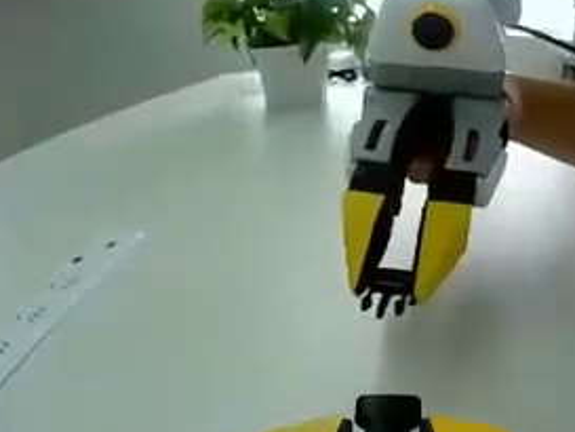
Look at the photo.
From where the picture was taken, the spot at (455,312) is about twenty-four centimetres away.
From where the picture was taken, the spot at (154,194) is about forty-nine centimetres away.
Seen from the camera, the spot at (24,95) lies at a depth of two hundred seventy-one centimetres.
The spot at (481,395) appears at a camera distance of eighteen centimetres.
The actual distance between the spot at (156,260) and the spot at (481,395) is close to twenty-five centimetres.
The nearer to the camera, of the spot at (97,38) and the spot at (156,260), is the spot at (156,260).
